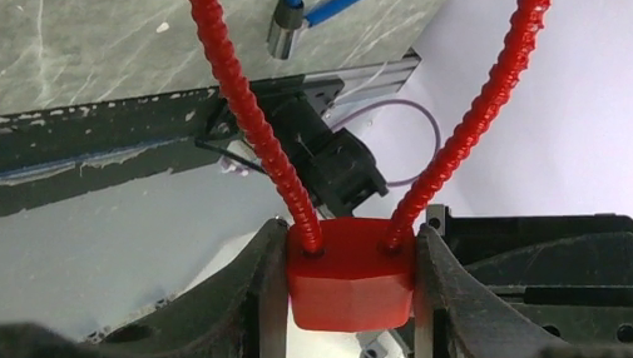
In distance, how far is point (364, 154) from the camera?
567 mm

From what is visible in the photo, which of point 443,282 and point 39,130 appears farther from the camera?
point 39,130

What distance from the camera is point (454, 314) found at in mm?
83

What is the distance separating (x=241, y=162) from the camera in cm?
64.5

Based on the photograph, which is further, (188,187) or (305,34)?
(188,187)

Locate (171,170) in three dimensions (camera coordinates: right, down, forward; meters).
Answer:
(-0.150, -0.009, 0.591)

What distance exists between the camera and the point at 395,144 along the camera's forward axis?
0.896 m

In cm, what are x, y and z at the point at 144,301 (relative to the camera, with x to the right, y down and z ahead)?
(-26.3, 19.0, 88.1)

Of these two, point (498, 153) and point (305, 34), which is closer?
point (305, 34)

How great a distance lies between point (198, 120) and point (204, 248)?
359mm

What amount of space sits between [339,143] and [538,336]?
503 mm

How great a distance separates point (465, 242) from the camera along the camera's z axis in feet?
0.797

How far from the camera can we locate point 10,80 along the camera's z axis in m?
0.369

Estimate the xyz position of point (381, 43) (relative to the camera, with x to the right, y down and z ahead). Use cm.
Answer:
(8.5, -17.5, 68.7)

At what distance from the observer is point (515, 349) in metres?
0.066

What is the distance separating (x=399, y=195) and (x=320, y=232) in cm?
77.8

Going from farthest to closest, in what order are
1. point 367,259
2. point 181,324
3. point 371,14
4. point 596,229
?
point 371,14
point 596,229
point 367,259
point 181,324

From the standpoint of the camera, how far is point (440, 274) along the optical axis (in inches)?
4.02

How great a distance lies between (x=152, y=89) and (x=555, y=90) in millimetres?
515

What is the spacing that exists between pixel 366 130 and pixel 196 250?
1.101 ft

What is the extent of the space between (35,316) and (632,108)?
0.765 meters

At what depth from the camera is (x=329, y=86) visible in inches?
26.28

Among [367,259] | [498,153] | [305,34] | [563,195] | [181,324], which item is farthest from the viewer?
[498,153]
